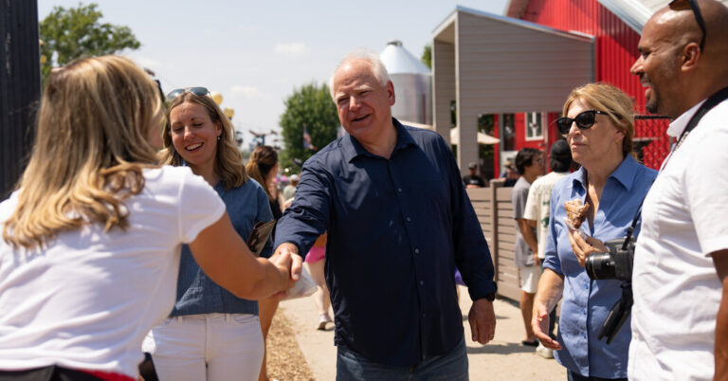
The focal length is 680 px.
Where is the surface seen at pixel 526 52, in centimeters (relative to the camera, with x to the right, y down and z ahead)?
(360, -306, 1511)

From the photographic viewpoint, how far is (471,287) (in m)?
3.40

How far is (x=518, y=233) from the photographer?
26.1 ft

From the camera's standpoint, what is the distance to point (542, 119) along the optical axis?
1952cm

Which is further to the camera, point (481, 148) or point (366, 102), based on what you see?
point (481, 148)

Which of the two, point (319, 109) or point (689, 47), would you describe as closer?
point (689, 47)

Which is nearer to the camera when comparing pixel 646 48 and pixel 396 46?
pixel 646 48

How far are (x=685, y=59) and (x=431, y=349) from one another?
66.8 inches

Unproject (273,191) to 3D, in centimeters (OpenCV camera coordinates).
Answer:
(-110, 2, 828)

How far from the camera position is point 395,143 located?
3.44 m

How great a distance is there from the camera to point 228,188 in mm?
3730

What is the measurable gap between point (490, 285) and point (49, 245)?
2160mm

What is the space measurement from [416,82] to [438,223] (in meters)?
19.7

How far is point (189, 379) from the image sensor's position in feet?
10.6

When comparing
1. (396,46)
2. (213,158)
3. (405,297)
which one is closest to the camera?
(405,297)

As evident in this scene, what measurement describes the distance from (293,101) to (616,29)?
66323 millimetres

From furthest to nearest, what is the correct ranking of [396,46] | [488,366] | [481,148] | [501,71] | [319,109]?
[319,109] > [481,148] > [396,46] > [501,71] > [488,366]

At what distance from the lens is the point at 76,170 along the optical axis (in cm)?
185

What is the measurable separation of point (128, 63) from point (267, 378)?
459 cm

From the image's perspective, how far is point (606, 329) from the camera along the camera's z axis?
2594mm

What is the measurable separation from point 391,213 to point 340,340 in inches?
26.1

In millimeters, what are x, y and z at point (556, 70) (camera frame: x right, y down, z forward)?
(4344, -2700, 15359)

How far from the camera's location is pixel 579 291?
3213 millimetres
